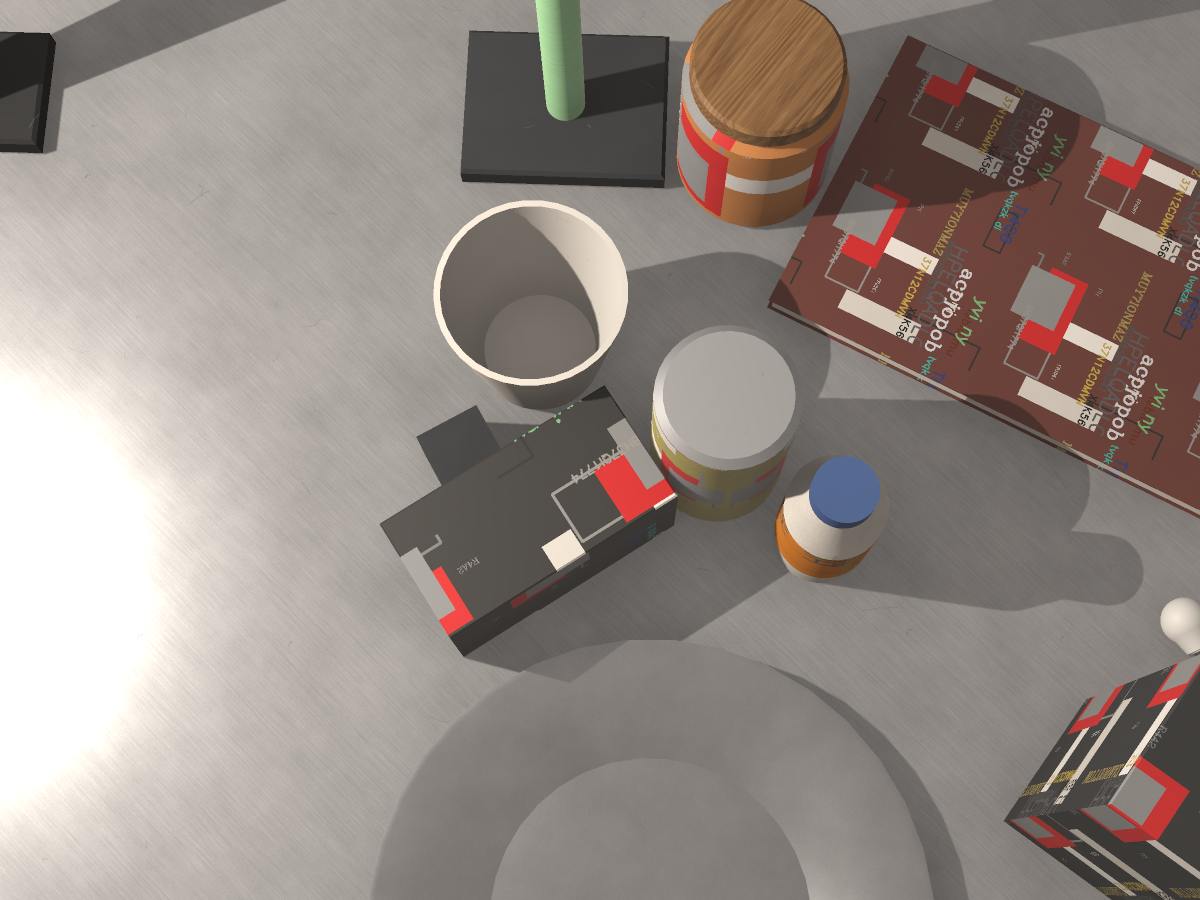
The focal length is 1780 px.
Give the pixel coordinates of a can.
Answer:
(724, 420)

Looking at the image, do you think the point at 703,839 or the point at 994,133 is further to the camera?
the point at 994,133

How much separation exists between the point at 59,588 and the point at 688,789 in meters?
0.327

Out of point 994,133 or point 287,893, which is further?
point 994,133

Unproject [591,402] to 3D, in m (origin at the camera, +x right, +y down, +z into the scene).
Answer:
(-0.004, -0.022, 0.828)

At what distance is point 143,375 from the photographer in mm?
909

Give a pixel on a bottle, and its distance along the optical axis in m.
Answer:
(830, 518), 0.776 m

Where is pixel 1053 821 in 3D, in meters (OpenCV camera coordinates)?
(0.196, 0.160, 0.766)

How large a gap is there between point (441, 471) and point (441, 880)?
0.636 ft

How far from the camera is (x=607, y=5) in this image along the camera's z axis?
0.954 metres

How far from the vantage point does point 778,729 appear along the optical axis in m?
0.850

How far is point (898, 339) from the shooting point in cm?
89.5

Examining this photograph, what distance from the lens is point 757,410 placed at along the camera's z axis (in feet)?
2.540

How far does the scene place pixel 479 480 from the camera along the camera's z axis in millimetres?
820

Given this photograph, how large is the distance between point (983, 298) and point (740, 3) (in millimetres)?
197

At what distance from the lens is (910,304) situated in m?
0.899

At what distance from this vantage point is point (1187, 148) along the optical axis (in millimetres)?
930

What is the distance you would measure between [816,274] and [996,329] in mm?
94
